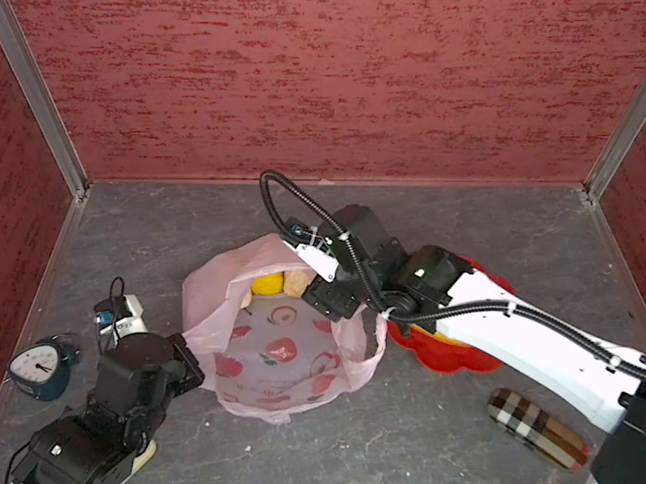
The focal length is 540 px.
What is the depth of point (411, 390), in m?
0.931
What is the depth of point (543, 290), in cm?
106.2
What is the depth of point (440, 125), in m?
1.138
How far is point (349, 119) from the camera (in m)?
1.129
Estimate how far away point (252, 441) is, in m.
0.867
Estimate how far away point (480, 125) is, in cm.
114.4
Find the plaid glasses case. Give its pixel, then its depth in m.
(541, 432), 0.845 m
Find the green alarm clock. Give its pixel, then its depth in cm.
(41, 367), 90.3 cm
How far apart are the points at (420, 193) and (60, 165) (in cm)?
80.9
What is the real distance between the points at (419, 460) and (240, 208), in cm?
63.5
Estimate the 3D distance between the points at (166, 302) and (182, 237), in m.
0.164
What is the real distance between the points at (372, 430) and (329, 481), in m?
0.106
